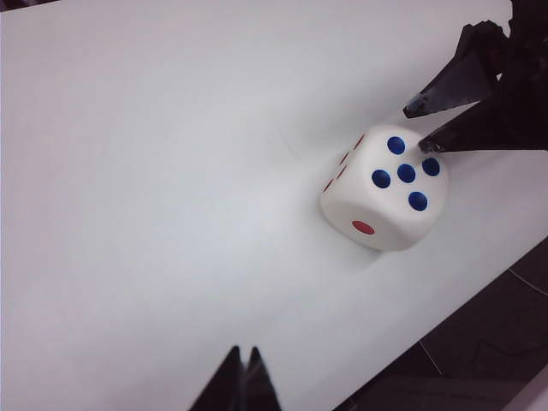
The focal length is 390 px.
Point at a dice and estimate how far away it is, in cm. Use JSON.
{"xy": [383, 197], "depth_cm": 28.9}
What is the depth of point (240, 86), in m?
0.393
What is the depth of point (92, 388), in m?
0.292
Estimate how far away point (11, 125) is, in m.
0.333
